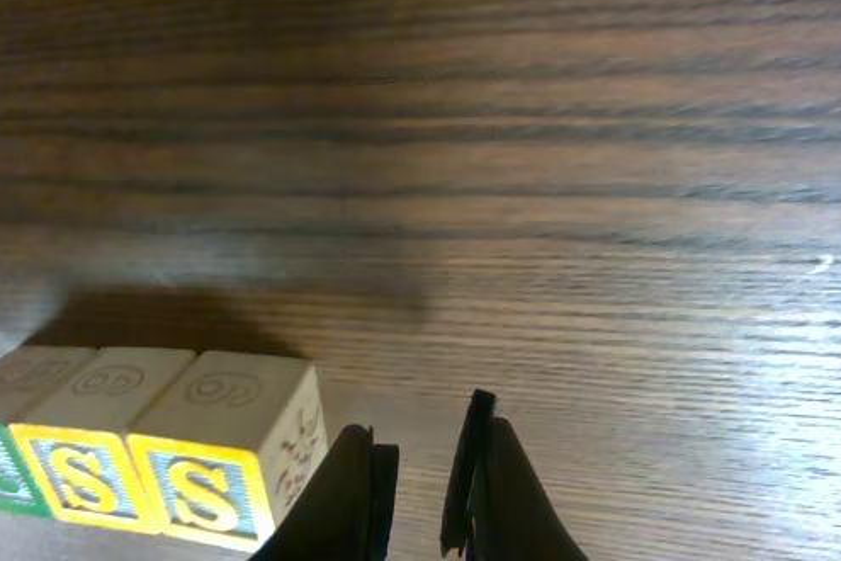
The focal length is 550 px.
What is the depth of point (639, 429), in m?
0.12
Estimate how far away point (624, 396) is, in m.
0.12
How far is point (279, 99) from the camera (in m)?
0.11
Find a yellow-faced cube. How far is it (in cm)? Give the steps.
Pixel: (72, 432)
Edge pixels: (75, 522), (111, 349)
Span in pixels = sqrt((111 - 75)^2 + (522 - 349)^2) = 177 px
Physical span ≈ 4.1 cm
Distance from the camera = focal length * physical span / span in pixels = 550 * 4.1 / 177 = 12.7 cm
